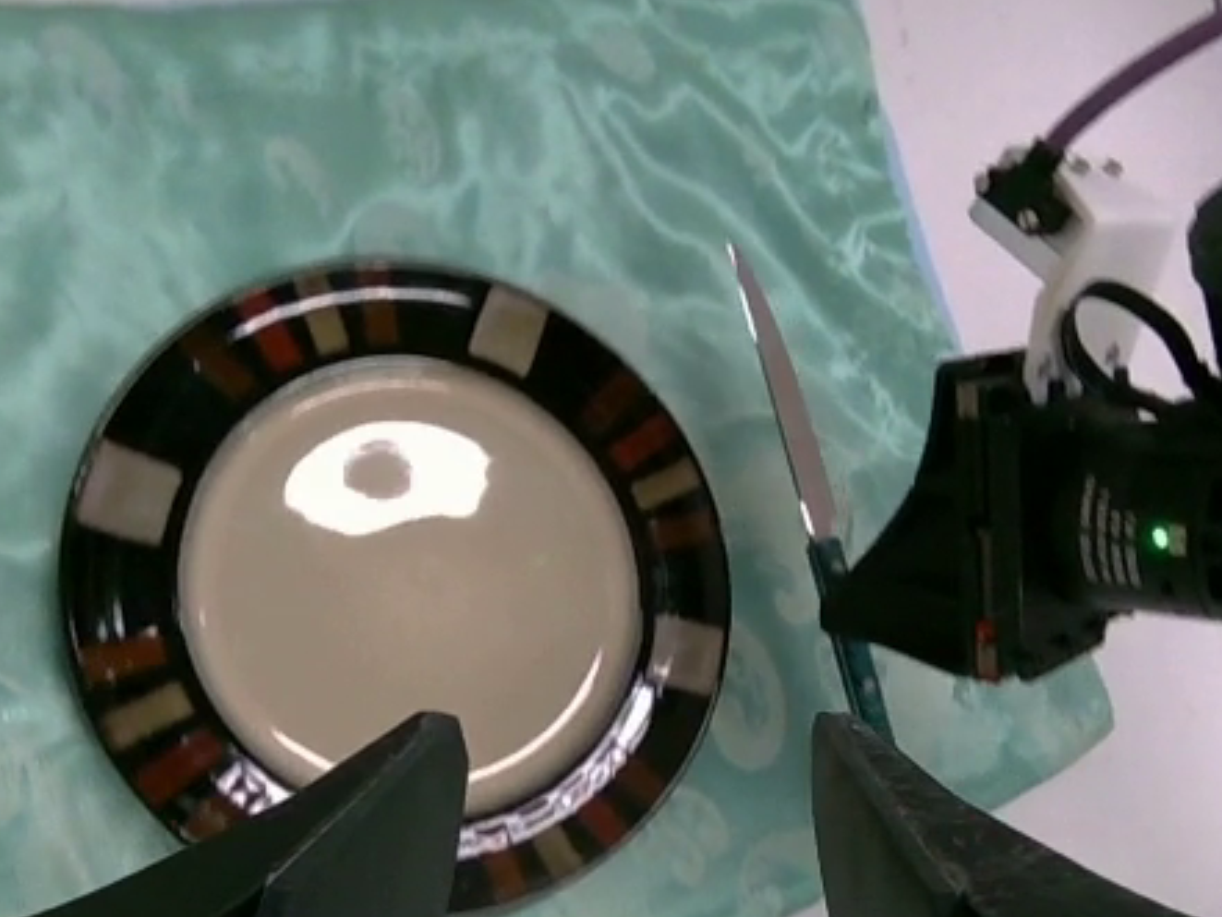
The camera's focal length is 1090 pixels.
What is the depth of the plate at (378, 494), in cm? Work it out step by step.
Real span ≈ 22.3 cm
Edges: (70, 490), (725, 661)
Apparent span = √((725 − 70)² + (661 − 490)²) = 677 px
Distance = focal length × real span ÷ apparent span = 1090 × 22.3 ÷ 677 = 35.9 cm
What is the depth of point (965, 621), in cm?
33.8
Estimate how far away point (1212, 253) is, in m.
0.232
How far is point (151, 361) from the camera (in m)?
0.334
